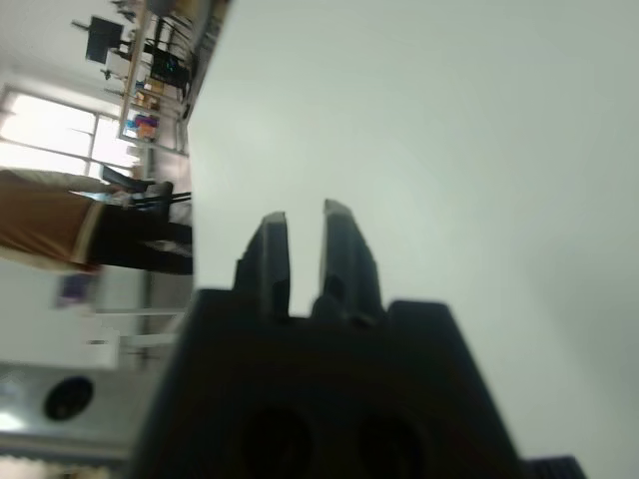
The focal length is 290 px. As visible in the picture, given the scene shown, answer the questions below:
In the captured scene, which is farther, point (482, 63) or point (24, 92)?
point (24, 92)

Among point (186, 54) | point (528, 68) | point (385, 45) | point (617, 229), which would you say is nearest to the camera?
point (617, 229)

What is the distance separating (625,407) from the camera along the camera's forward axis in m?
0.099

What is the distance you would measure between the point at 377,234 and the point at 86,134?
14.875ft

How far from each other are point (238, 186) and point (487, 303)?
0.351 meters

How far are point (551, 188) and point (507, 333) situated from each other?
0.221ft

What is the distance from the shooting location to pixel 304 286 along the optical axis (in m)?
0.265

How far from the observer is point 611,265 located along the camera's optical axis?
10.9 cm

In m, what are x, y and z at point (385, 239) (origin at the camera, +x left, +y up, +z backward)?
(-0.056, 0.001, -0.197)

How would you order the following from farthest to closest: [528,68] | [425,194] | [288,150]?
1. [288,150]
2. [425,194]
3. [528,68]

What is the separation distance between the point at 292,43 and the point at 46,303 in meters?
3.479

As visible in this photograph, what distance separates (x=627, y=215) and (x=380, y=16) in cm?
20.2

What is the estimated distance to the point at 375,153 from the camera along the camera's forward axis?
0.212m

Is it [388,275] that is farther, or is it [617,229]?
[388,275]

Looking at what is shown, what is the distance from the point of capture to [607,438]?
10.2 cm

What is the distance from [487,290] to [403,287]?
4.7 cm

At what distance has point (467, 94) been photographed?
0.525 ft

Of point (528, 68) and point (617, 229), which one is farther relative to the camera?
point (528, 68)

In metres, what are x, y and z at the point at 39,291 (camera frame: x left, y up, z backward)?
(2.447, -0.478, -2.715)

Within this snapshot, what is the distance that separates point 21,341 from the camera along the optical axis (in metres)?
2.597

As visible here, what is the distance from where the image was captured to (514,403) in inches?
5.05

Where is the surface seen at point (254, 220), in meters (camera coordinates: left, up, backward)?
(0.060, 0.026, -0.368)

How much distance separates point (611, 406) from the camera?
0.103 m
